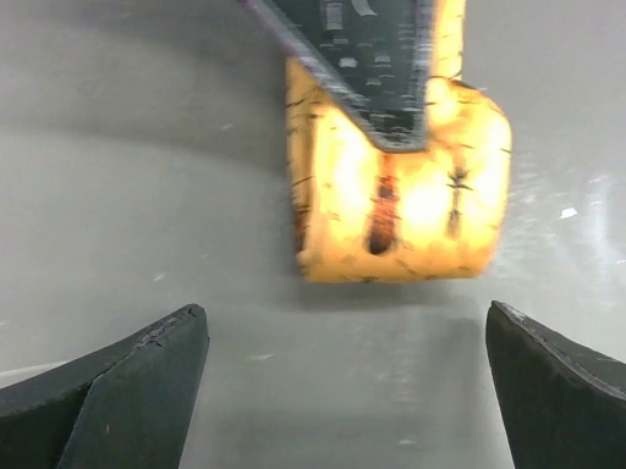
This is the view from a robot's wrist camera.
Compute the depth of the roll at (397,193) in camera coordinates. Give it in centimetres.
About 12.4 cm.
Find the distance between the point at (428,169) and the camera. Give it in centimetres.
About 12.5 cm.
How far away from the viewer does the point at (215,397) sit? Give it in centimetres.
About 15.1 cm.
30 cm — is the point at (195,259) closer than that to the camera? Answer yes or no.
Yes.
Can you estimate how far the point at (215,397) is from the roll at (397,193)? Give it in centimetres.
About 8.6 cm.
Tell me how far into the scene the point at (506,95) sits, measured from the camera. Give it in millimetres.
About 166 mm.
